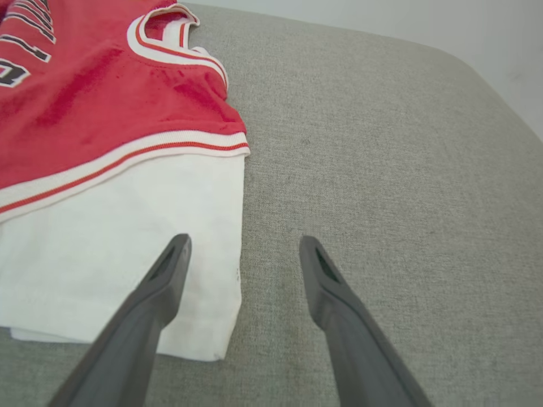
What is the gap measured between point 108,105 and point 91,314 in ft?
0.408

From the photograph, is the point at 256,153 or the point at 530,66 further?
the point at 530,66

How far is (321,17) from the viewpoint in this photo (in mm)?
547

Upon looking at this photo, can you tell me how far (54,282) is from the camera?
0.383 feet

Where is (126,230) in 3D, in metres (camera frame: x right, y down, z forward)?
(-0.074, 0.014, 0.135)

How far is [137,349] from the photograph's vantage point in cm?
6.0

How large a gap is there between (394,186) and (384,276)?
6.5 cm

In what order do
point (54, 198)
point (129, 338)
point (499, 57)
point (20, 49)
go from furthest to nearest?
point (499, 57)
point (20, 49)
point (54, 198)
point (129, 338)

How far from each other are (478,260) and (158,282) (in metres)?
0.184

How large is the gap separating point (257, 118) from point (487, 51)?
0.664 m

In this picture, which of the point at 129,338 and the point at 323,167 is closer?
the point at 129,338

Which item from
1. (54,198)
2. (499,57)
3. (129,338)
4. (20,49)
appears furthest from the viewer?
(499,57)

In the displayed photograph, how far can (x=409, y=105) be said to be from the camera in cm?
25.5

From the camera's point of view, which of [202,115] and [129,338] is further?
[202,115]

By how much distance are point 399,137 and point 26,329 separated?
0.255 meters

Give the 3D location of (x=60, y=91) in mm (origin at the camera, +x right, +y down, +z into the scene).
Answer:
(-126, -67, 153)

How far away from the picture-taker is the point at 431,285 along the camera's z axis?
15.9 cm

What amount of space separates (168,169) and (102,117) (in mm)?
60

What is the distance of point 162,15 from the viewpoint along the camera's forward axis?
0.248 m

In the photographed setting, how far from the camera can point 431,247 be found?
171 millimetres

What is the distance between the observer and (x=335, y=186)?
0.181 m

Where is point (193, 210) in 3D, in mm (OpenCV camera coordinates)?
(-42, 4, 146)

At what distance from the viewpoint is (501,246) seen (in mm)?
183
